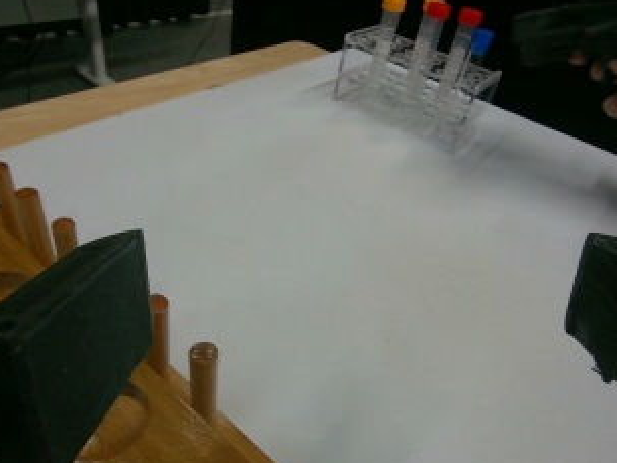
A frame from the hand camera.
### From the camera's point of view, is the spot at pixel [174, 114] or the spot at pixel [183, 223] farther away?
The spot at pixel [174, 114].

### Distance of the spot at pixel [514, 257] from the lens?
343 millimeters.

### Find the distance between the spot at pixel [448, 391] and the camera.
242 millimeters.

